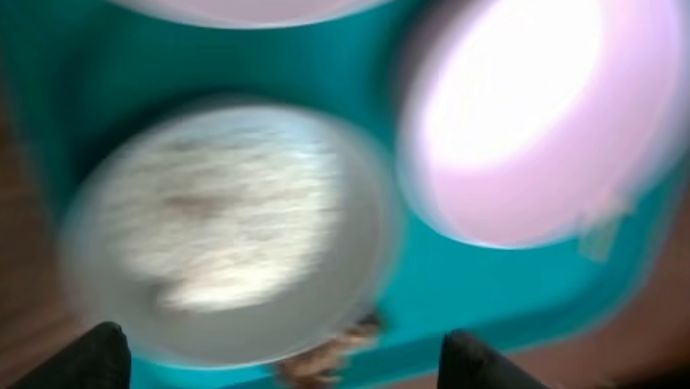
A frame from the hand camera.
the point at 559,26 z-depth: 243 millimetres.
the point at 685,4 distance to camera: 250 millimetres.
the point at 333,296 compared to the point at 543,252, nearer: The point at 333,296.
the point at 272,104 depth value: 211 millimetres.
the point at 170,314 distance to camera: 227 millimetres.
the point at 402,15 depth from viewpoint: 214 millimetres.
